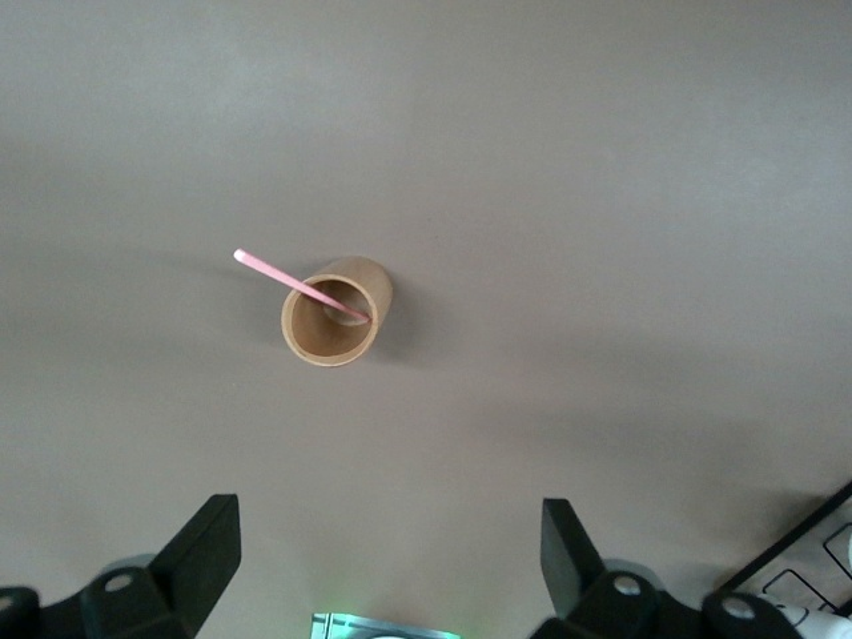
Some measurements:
As viewed by the camera, the gripper fingers sit, relative to the chopstick at pixel (296,285), on the right.
Toward the chopstick at pixel (296,285), the orange-brown cup at pixel (333,321) needs a camera-frame move of 0.00 m to the left, 0.03 m up and 0.14 m back.
